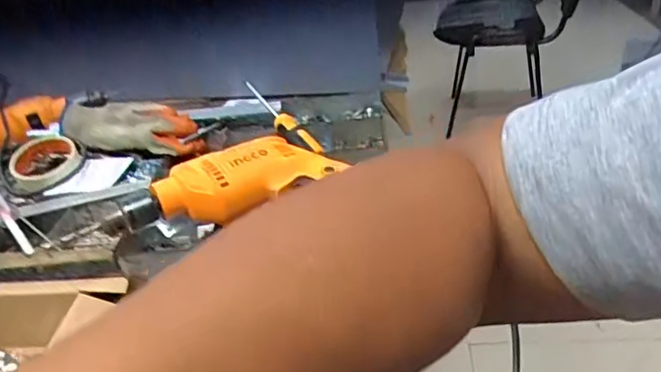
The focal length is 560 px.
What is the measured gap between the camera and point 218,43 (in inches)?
34.69

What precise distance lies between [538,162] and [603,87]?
0.047m

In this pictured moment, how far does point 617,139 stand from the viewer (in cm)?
21.6

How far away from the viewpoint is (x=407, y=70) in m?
1.525

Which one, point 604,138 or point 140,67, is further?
point 140,67

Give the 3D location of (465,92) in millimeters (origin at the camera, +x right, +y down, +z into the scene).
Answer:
(525, -363, 2161)

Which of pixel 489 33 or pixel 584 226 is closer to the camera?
pixel 584 226

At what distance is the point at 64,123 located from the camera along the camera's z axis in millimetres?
843

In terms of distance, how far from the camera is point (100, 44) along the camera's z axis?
102.7 centimetres

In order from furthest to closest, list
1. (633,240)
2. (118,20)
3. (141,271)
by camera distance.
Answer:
(118,20), (141,271), (633,240)

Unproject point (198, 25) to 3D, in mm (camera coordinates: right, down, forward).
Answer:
(-203, -246, 853)

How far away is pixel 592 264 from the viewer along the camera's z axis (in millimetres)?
216

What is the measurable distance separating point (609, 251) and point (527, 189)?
0.123ft

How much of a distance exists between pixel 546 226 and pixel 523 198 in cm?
1.4

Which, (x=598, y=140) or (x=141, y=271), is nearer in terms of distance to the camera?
(x=598, y=140)

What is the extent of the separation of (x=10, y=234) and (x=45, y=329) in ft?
0.602

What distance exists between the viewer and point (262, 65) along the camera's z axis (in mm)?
965

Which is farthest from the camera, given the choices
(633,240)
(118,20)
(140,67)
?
(140,67)

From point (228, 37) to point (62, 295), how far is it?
47.8 centimetres

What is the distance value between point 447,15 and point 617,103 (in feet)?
6.251

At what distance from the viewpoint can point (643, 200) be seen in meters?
0.204

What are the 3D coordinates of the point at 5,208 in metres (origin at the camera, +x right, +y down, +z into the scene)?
(-0.413, 0.029, 0.709)

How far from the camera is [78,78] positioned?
3.722 ft
